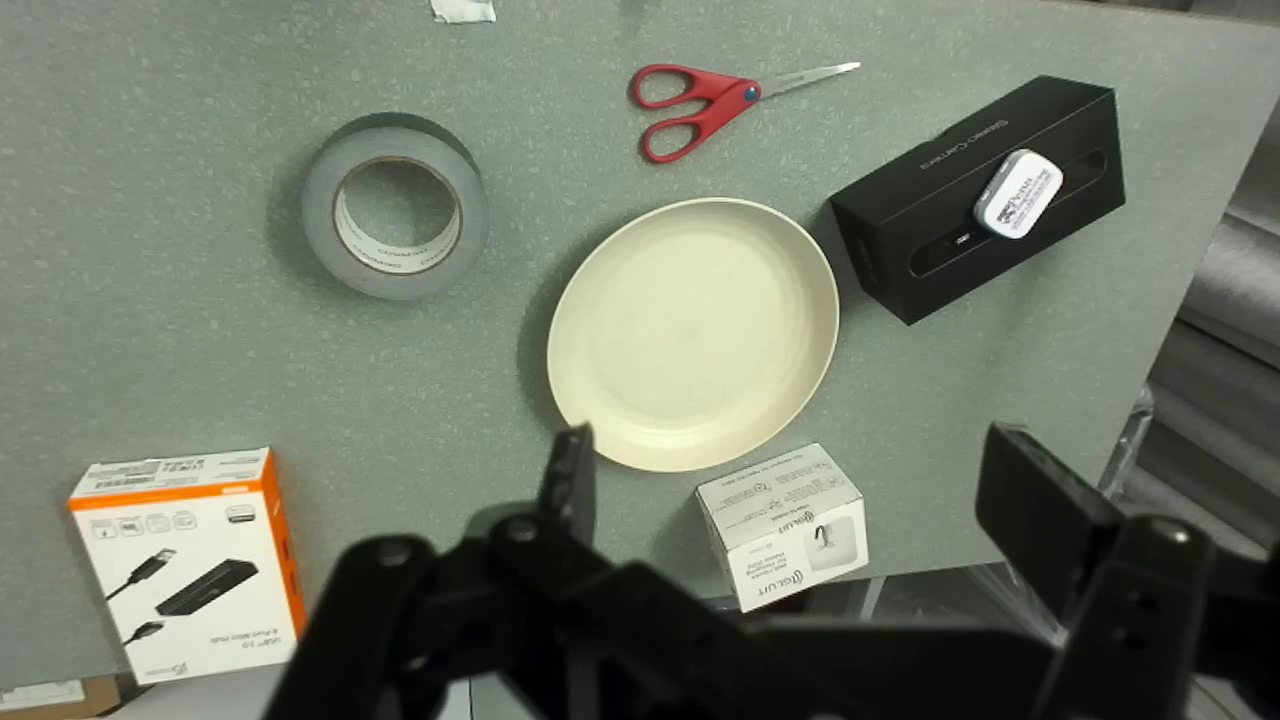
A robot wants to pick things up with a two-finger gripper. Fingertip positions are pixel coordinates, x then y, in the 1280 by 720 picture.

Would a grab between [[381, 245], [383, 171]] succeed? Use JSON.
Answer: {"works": false, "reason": "too_narrow"}

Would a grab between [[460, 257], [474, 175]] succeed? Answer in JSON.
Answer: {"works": false, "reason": "too_narrow"}

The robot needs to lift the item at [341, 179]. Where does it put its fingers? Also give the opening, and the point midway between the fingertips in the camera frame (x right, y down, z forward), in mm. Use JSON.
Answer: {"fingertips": [[422, 215], [510, 219]], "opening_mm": 60, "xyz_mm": [-125, -103, 520]}

